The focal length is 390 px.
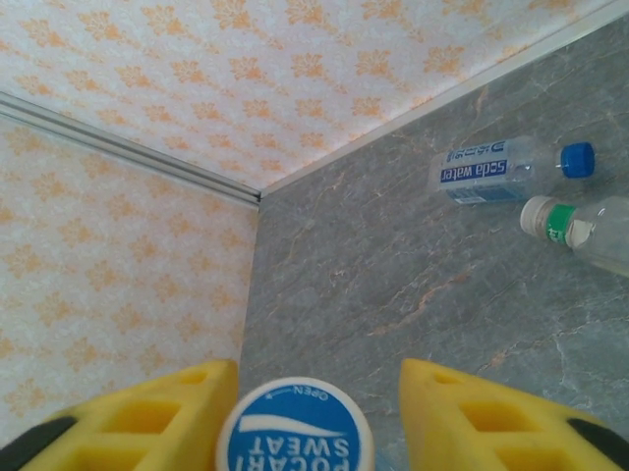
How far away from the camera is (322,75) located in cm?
57.0

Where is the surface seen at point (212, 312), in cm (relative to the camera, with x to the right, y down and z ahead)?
(-23.4, 17.8, 84.9)

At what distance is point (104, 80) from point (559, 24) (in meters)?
0.655

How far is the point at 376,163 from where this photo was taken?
0.626 metres

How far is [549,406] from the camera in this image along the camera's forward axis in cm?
6.9

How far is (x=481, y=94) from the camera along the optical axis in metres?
0.502

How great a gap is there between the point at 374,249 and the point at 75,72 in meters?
0.549

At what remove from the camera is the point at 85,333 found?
68.7 cm

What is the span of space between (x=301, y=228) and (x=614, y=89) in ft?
1.667

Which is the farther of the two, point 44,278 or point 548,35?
point 44,278

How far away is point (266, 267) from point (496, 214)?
48.9 cm

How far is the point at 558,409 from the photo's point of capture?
6.7cm

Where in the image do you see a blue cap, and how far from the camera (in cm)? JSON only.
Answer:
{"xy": [294, 430], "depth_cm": 7.1}

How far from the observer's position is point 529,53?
1.538 ft

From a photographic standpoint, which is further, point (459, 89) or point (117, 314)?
point (117, 314)

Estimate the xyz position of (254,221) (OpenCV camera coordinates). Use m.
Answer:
(-0.162, -0.028, 0.970)

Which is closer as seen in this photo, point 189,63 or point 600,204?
point 600,204

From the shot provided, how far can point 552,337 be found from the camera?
362 mm

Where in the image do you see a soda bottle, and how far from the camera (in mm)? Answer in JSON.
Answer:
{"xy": [491, 168], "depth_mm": 397}
